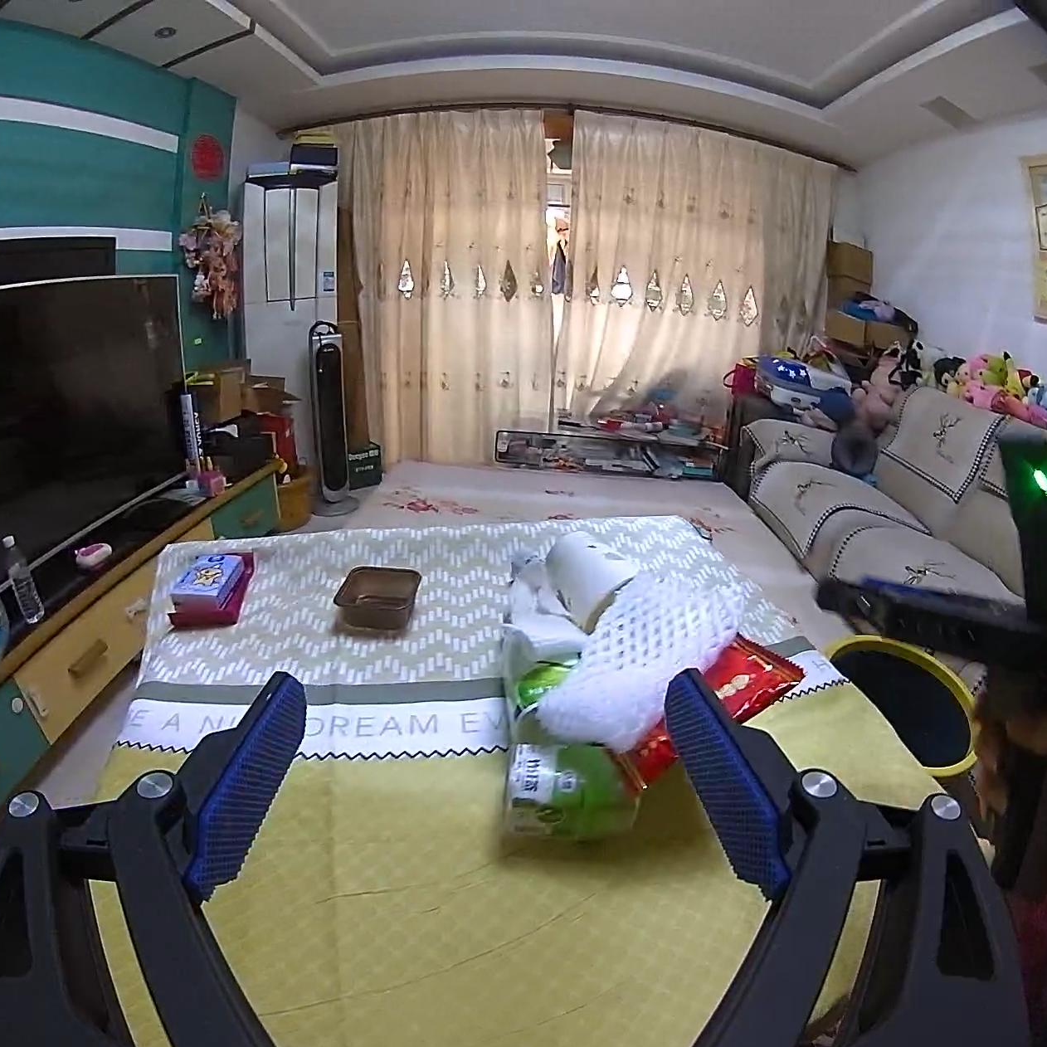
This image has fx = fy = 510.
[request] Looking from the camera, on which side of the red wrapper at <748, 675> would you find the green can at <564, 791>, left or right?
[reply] Left.
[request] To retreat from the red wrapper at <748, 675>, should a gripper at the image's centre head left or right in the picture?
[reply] Left.
